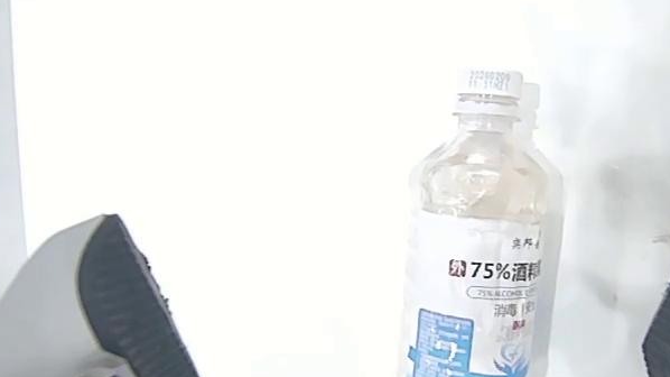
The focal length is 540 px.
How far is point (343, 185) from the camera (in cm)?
30.8
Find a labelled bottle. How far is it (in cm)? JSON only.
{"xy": [477, 192], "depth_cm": 23.0}
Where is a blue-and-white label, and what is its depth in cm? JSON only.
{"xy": [472, 275], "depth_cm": 23.0}
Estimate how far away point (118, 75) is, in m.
0.340
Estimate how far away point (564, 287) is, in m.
0.282
